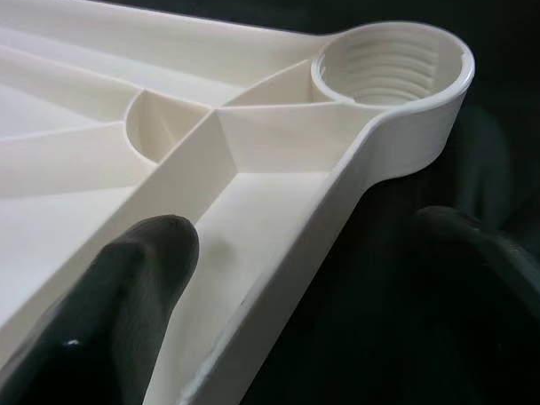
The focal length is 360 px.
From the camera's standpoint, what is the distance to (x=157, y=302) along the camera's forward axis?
7.3 centimetres

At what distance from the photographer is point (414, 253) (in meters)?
0.093

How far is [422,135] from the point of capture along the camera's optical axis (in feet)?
0.427

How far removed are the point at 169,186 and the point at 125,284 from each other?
0.075 metres

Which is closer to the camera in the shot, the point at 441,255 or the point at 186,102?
the point at 441,255

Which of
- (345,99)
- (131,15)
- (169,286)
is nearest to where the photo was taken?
(169,286)

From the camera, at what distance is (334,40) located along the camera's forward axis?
15.3 cm

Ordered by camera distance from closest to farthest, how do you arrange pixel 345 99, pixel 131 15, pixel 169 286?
pixel 169 286 < pixel 345 99 < pixel 131 15

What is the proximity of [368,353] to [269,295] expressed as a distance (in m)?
0.034

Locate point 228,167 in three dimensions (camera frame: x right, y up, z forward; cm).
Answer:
(-1.8, 1.5, 15.8)

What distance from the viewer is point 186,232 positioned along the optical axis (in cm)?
9.3

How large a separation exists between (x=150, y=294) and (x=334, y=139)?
9.3 centimetres

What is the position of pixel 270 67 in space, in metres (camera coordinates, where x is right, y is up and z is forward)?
(0.000, 0.070, 0.185)

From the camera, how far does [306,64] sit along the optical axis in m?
0.157

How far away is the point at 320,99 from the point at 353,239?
0.182ft

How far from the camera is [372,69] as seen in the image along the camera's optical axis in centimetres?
16.3

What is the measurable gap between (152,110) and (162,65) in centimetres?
7.7

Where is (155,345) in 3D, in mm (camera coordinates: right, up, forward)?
(-24, -30, 75)

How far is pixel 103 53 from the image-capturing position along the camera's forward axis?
0.778ft

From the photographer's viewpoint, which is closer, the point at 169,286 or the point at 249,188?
the point at 169,286

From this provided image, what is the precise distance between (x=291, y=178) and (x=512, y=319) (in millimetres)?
102

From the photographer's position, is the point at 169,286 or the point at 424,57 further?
the point at 424,57

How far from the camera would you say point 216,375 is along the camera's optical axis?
0.242 ft
